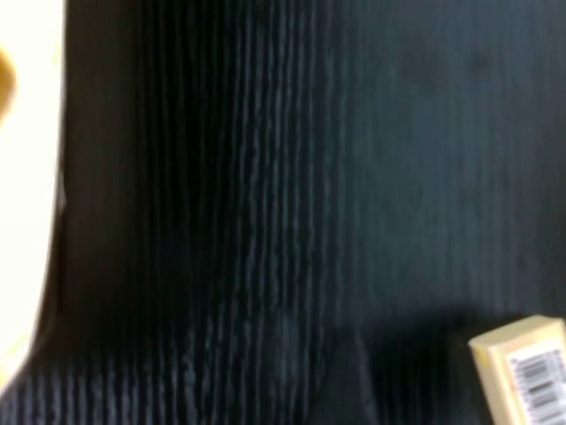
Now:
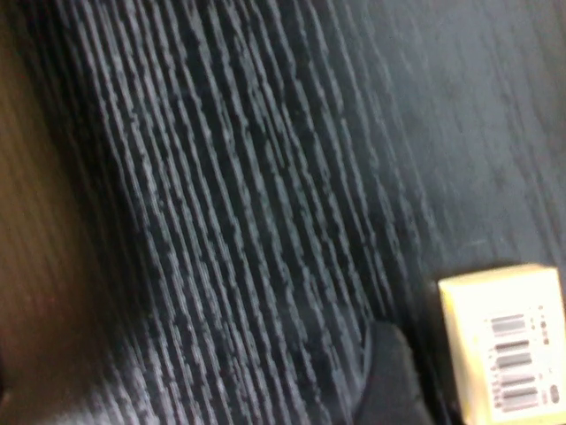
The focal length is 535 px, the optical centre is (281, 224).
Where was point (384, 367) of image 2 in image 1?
on the gripper
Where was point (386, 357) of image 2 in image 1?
on the gripper
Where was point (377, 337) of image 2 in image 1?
on the gripper
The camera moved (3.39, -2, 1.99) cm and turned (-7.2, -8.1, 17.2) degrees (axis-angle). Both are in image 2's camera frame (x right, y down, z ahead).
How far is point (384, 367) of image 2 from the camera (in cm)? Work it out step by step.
Same point in image 1: it moves with the camera, so can't triangulate
Estimated depth ≈ 9.5 cm
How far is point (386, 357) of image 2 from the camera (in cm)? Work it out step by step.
Same point in image 1: it moves with the camera, so can't triangulate
Estimated depth ≈ 9.9 cm
